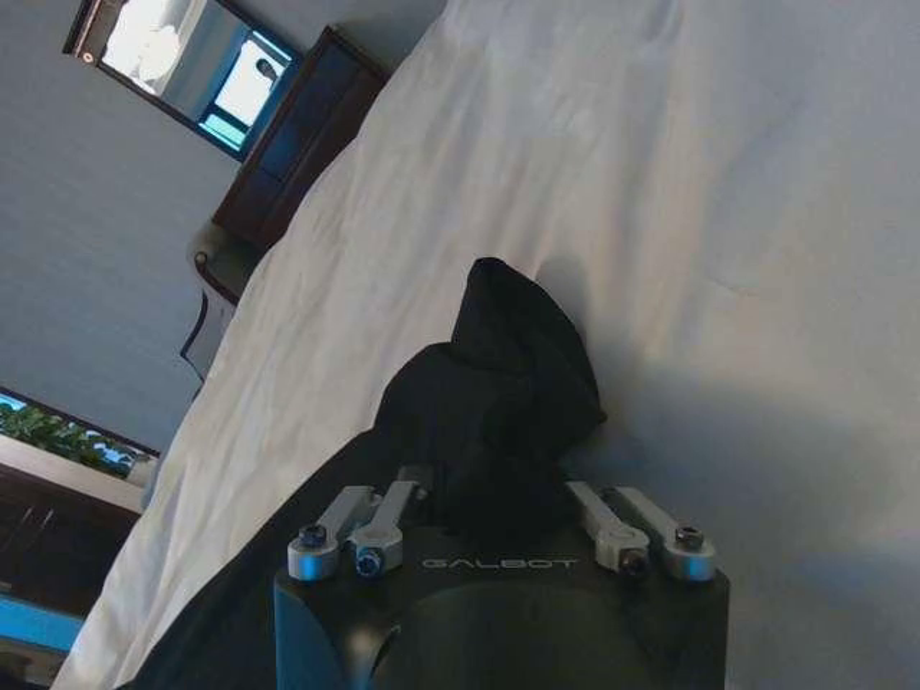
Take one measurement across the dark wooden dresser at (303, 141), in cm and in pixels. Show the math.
Physical span ≈ 114.1 cm
Endpoints: (244, 241), (358, 49)
Span in pixels = √((358 - 244)² + (241 - 49)²) = 223 px
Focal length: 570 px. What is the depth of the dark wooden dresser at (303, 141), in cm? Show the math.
Depth = focal length · physical span / span in pixels = 570 · 114.1 / 223 = 291.6 cm
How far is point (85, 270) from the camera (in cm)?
352.1
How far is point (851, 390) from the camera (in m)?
0.13
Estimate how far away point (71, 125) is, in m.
3.09
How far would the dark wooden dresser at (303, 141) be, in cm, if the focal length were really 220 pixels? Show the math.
Depth = focal length · physical span / span in pixels = 220 · 114.1 / 223 = 112.6 cm
